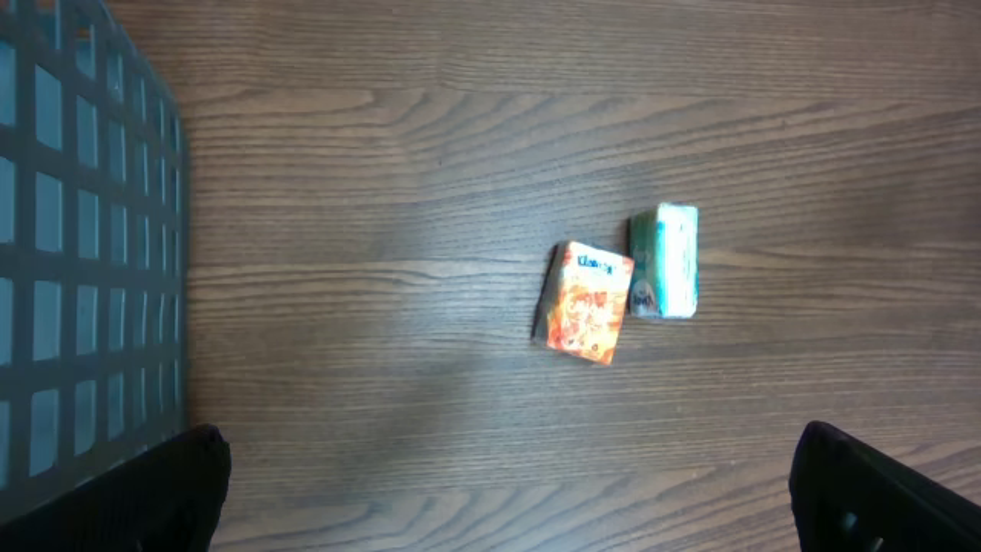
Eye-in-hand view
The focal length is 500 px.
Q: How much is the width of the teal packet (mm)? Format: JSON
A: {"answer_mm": 40}
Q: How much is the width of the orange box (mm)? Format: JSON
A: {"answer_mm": 55}
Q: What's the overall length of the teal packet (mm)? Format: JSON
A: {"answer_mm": 73}
